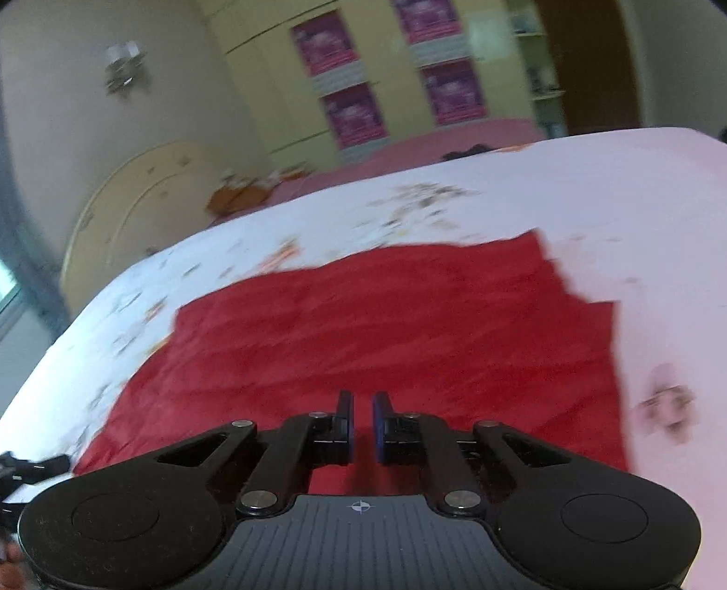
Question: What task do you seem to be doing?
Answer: I seem to be folding or spreading out a red cloth on a bed.

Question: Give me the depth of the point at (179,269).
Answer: 29.2 inches

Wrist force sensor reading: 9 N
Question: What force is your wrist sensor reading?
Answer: My wrist force sensor reads 9 N.

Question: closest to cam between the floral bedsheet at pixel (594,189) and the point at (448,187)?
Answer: the floral bedsheet at pixel (594,189)

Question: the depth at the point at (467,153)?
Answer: 45.8 inches

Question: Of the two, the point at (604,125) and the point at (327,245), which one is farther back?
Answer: the point at (604,125)

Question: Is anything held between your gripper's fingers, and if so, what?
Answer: Nothing that can be seen

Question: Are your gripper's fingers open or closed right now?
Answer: Nearly closed, with a small gap

